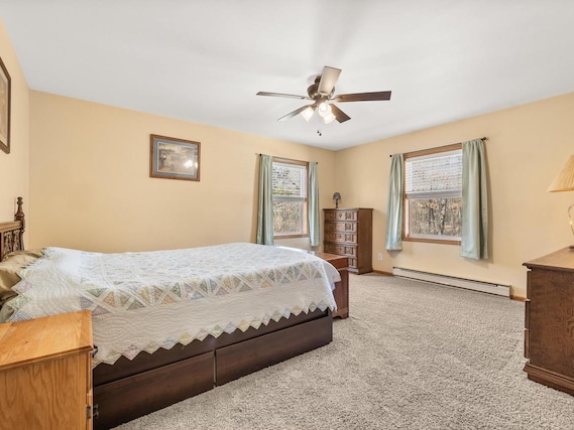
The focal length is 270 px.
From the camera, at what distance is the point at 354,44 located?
2.15 m

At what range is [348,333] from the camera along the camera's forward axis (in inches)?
99.1

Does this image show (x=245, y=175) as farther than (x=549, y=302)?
Yes

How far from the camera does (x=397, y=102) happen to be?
3.32 metres

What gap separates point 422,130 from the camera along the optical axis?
14.7 feet

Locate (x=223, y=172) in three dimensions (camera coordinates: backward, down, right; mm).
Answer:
(-4223, -675, -1024)

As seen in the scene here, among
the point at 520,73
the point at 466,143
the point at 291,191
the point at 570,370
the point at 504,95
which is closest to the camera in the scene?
the point at 570,370

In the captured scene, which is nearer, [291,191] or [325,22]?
[325,22]

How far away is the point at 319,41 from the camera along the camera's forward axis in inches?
82.4

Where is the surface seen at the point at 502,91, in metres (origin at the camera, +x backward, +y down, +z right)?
(-3.10, -1.39, 2.41)

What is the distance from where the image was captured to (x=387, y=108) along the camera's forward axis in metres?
3.50

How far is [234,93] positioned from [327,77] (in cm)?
122

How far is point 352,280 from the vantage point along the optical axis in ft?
14.8

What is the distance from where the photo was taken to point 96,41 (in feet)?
6.78

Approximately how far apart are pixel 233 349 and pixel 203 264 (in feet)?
2.37

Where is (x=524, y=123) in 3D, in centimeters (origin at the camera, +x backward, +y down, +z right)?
(-352, -116, 299)

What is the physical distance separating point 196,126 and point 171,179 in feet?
2.94

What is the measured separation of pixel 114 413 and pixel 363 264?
170 inches

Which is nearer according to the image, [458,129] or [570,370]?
[570,370]

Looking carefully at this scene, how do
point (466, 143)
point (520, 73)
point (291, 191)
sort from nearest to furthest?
1. point (520, 73)
2. point (466, 143)
3. point (291, 191)

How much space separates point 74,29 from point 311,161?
404cm

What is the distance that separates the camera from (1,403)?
2.45 feet

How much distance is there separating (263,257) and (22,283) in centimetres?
164
